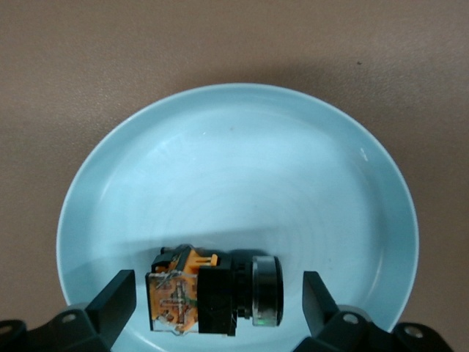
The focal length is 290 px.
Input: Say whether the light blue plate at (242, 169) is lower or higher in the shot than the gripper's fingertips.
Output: The light blue plate at (242, 169) is higher in the shot.
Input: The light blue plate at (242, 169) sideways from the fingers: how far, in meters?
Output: In the left-right direction, the light blue plate at (242, 169) is displaced from the claw by 0.013 meters to the right.
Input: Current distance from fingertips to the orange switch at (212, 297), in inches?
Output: The orange switch at (212, 297) sits 1.1 inches from the gripper's fingertips.
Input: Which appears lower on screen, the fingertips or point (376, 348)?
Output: In the picture, point (376, 348) appears lower than the fingertips.
